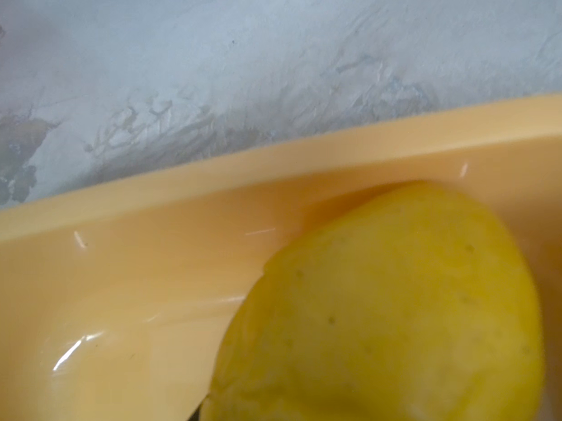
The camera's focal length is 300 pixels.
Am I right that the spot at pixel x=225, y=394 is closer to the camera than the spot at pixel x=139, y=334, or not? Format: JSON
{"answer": true}
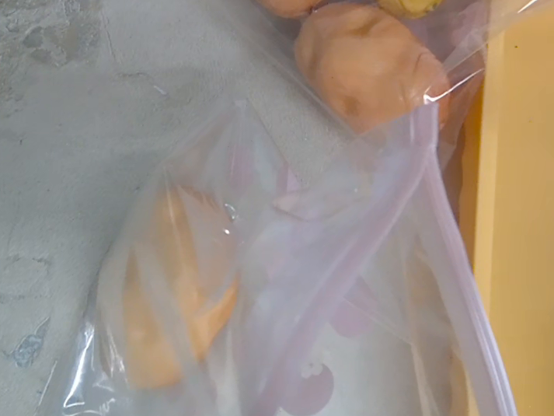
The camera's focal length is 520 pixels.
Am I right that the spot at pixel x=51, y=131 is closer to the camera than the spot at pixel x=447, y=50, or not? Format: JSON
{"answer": false}
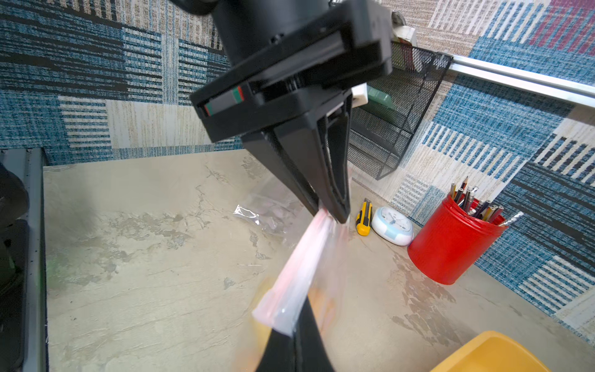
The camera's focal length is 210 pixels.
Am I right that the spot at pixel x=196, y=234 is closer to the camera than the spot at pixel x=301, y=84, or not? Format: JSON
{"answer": false}
